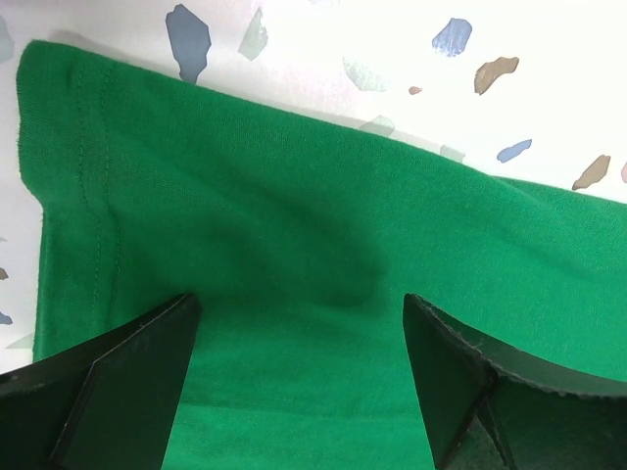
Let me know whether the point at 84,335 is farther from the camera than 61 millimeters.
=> yep
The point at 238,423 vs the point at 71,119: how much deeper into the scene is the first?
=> 60 millimeters
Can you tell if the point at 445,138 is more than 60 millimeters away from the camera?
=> yep
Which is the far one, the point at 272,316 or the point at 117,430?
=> the point at 272,316
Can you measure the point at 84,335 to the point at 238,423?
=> 78 millimeters
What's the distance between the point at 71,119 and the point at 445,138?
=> 129 millimeters
